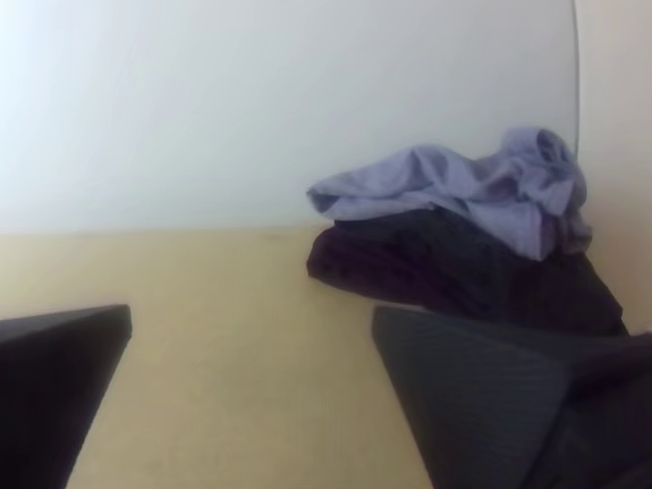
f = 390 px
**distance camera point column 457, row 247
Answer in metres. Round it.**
0.31

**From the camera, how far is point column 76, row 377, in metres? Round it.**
0.07

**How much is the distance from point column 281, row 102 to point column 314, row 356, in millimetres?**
442

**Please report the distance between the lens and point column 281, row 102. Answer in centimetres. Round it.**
61

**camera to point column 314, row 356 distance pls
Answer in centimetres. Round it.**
31

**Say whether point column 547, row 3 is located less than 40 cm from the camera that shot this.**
no

